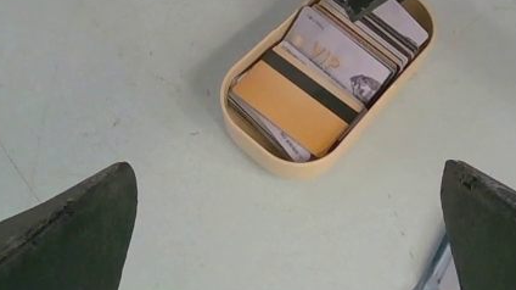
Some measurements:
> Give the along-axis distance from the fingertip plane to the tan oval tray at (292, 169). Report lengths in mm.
123 millimetres.
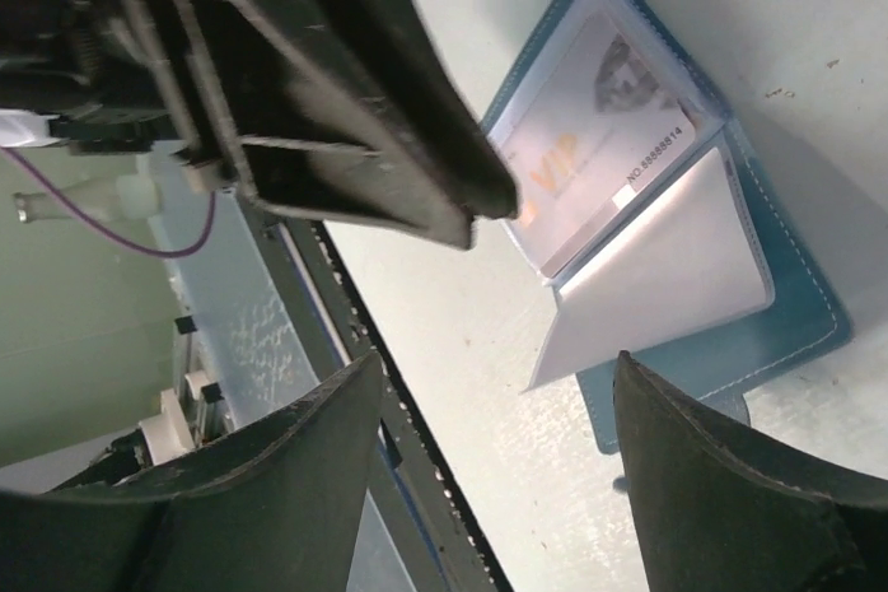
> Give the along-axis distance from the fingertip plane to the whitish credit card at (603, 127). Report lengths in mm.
100 millimetres.
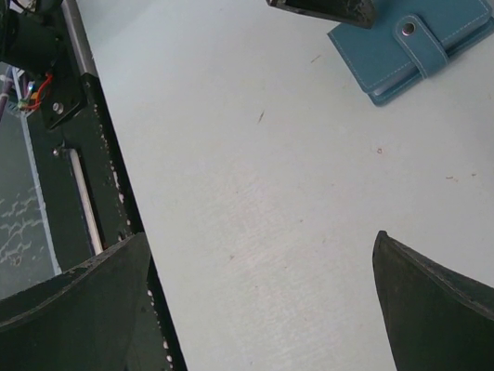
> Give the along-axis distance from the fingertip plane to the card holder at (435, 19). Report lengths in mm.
209 millimetres.
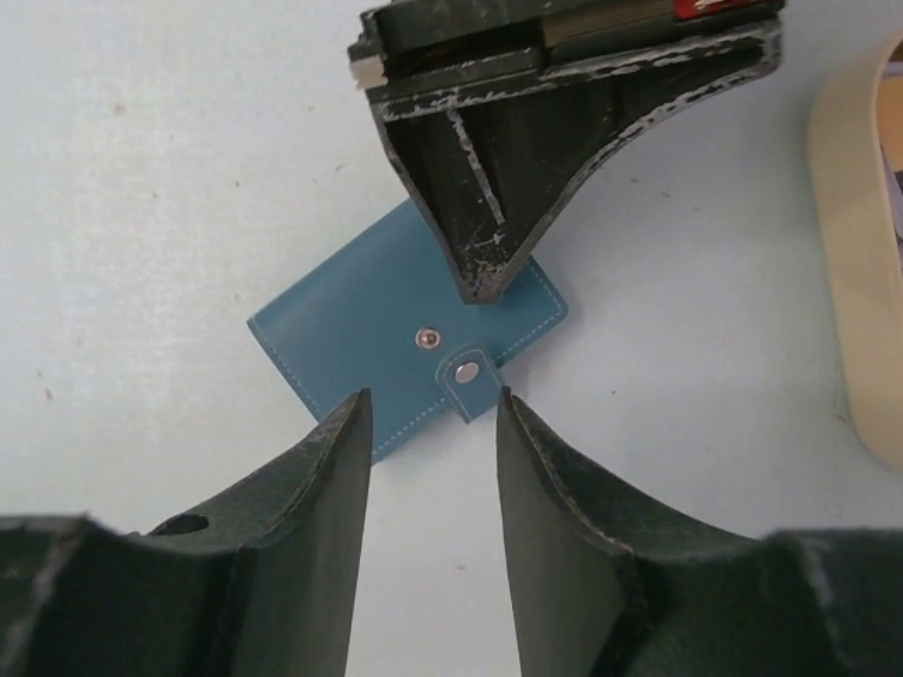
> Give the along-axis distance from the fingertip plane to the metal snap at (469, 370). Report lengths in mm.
53 millimetres.
